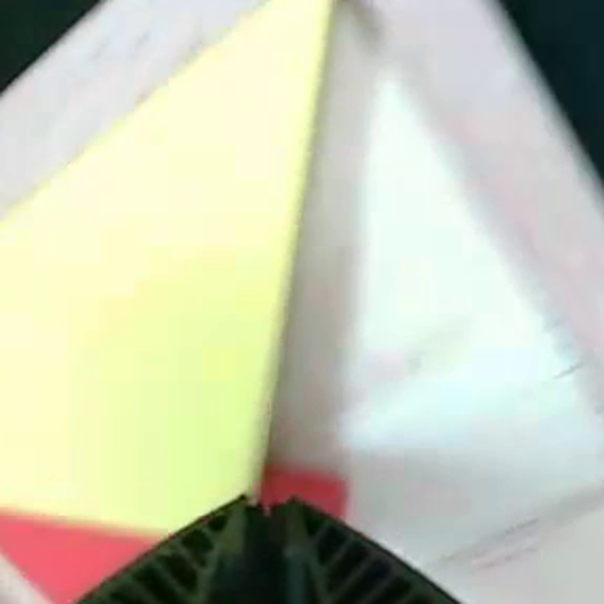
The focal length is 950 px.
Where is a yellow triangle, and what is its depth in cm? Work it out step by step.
Position in the image: (76, 371)
Edges: (26, 203), (253, 479)
Apparent size = sqrt((253 - 26)^2 + (479 - 203)^2) = 357 px
Actual size: about 4.5 cm
Depth = focal length * actual size / apparent size = 950 * 4.5 / 357 = 12.0 cm
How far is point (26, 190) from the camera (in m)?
0.109
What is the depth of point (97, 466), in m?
0.128
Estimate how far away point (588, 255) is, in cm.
10.7
